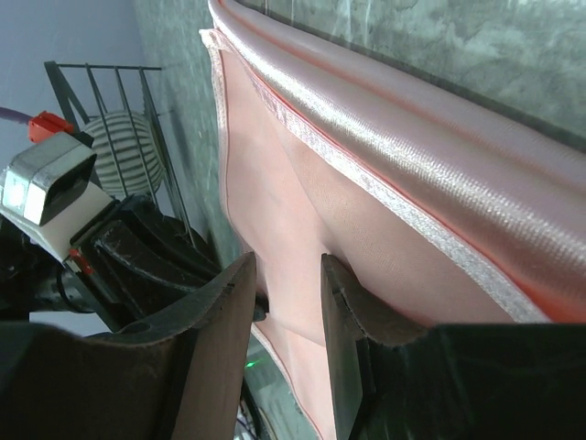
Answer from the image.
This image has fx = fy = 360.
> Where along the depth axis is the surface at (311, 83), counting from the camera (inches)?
3.9 in.
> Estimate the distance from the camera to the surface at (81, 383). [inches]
1.6 in.
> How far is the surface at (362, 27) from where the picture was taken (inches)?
3.7 in.
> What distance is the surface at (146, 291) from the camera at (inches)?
9.8 in.
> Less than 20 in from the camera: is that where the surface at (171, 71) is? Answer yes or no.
Yes.
